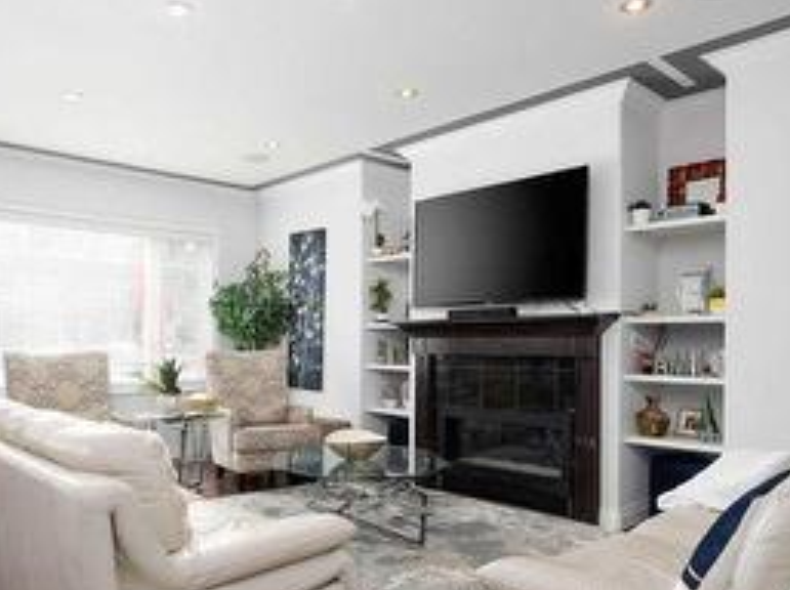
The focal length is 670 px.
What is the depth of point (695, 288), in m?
3.96
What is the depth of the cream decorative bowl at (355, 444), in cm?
379.9
